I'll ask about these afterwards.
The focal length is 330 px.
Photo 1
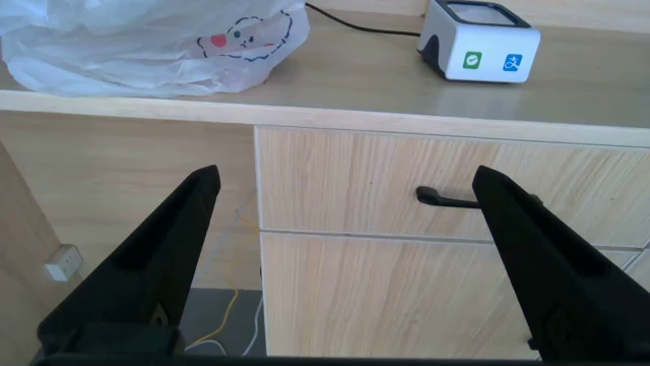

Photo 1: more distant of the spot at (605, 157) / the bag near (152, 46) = The spot at (605, 157).
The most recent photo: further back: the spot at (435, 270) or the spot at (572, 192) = The spot at (435, 270).
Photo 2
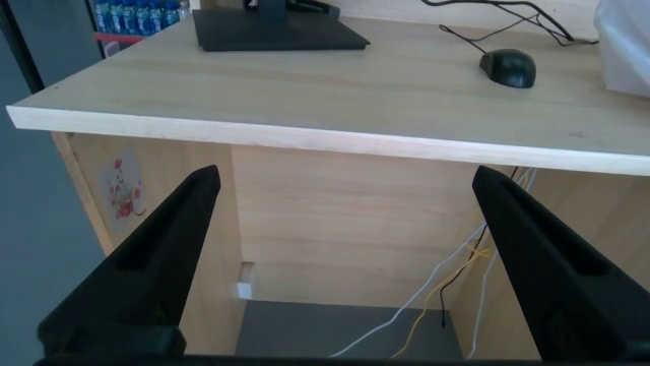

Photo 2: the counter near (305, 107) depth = 27.1 cm.
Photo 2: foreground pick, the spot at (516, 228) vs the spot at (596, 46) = The spot at (516, 228).
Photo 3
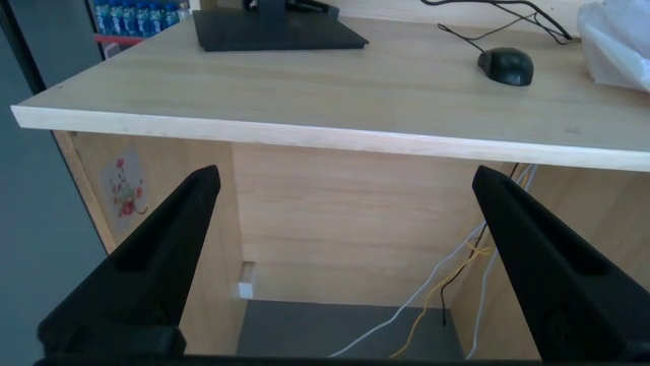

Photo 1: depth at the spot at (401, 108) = 28.4 cm.
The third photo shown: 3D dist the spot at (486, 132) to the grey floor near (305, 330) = 96.3 cm.
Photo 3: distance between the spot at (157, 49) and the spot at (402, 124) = 29.7 cm.
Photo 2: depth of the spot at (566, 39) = 61.2 cm.
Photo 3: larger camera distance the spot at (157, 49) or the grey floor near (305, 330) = The grey floor near (305, 330).
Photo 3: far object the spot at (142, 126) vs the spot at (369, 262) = The spot at (369, 262).
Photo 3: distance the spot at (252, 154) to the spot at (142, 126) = 53.0 cm.
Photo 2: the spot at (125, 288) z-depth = 7.4 cm.
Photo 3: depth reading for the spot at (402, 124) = 26.0 cm.
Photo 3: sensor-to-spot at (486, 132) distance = 26.2 cm.
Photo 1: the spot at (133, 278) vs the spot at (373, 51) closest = The spot at (133, 278).
